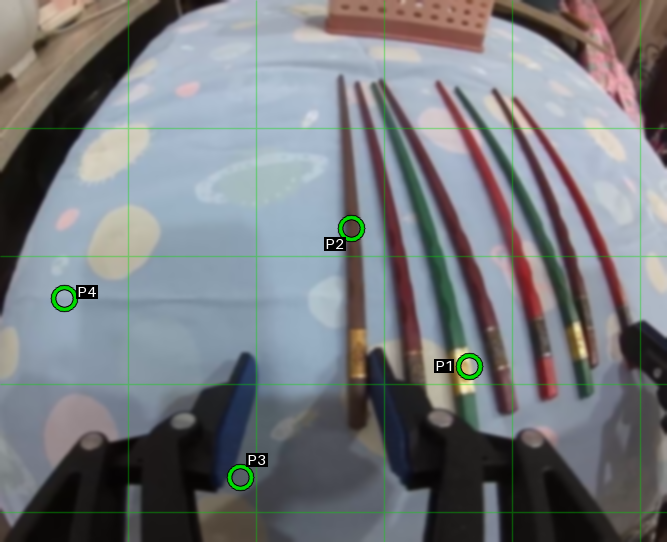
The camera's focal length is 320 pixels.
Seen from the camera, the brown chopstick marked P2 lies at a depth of six inches.
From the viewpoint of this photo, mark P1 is five inches away.
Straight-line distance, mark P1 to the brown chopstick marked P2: three inches.
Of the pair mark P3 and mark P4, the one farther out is mark P4.
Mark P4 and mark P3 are five inches apart.
